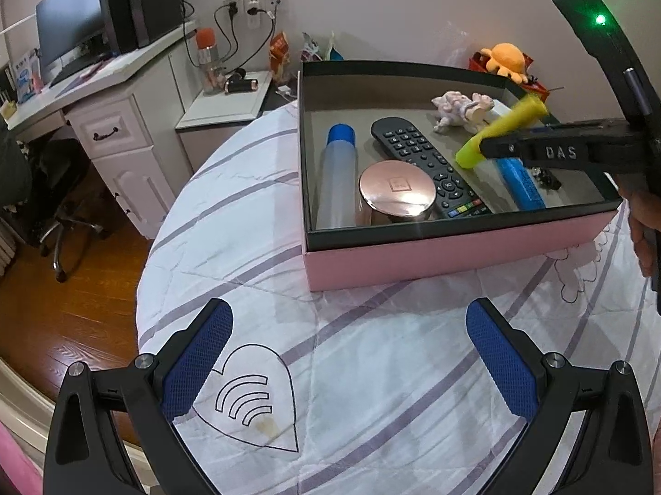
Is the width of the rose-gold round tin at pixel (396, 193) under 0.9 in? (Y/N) N
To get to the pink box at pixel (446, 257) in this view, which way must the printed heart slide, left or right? right
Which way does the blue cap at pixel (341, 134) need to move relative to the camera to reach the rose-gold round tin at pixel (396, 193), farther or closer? closer
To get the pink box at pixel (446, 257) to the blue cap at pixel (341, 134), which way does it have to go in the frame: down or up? up
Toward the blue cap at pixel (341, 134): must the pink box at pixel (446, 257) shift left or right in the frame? left
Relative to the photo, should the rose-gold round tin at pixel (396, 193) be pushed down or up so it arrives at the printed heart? down
